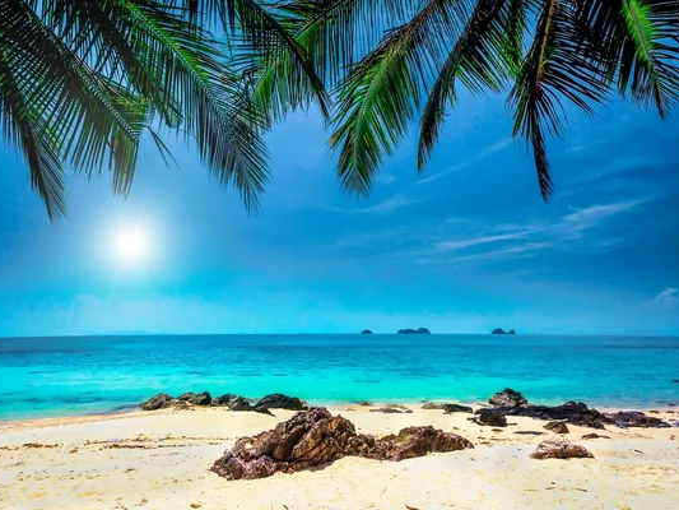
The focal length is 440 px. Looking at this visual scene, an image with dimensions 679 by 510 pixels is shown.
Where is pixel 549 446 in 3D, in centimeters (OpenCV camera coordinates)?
(282, 258, 600)

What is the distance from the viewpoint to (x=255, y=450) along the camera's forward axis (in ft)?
17.2

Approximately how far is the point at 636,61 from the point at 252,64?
12.5 feet

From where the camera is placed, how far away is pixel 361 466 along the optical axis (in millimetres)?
5337

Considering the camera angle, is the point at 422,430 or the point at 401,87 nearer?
the point at 401,87

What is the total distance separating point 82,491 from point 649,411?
1465cm

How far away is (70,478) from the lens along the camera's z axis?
5.26 metres

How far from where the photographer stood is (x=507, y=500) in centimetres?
431

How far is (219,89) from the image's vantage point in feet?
11.0

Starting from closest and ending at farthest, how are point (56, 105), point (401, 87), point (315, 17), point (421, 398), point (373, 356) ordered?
point (56, 105), point (315, 17), point (401, 87), point (421, 398), point (373, 356)

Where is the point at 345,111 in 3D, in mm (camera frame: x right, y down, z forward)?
(70, -1666, 5104)

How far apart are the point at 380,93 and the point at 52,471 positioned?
6.39 meters

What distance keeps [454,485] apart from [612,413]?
31.7ft

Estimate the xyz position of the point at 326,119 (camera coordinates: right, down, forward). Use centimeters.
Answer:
(-10, -102, 330)

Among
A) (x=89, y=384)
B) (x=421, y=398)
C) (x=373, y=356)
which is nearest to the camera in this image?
(x=421, y=398)

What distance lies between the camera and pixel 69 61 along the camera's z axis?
312 centimetres

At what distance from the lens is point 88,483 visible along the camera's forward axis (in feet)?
16.5

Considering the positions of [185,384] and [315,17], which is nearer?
[315,17]

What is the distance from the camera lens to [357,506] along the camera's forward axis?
414cm

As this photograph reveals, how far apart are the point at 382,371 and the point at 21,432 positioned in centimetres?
2142

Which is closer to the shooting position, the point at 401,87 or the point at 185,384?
the point at 401,87

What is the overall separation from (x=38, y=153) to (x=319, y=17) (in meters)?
2.95

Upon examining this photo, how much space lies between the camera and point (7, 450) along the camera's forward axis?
7.13 m
